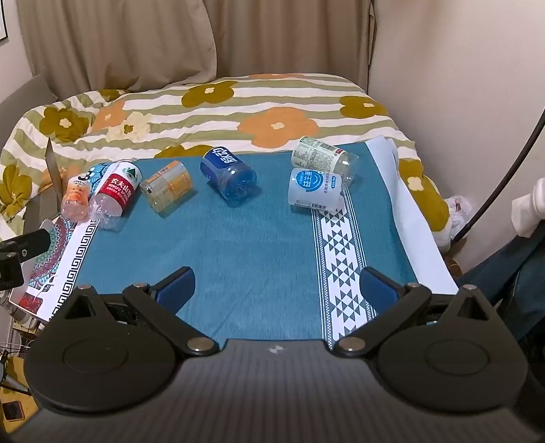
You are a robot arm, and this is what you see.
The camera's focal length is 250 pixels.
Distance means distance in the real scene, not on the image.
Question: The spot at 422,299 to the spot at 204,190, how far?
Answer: Approx. 16.3 inches.

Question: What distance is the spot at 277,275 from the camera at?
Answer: Approx. 13.3 inches.

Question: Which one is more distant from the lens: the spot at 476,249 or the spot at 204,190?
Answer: The spot at 476,249.

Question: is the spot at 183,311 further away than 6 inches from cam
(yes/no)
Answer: Yes.

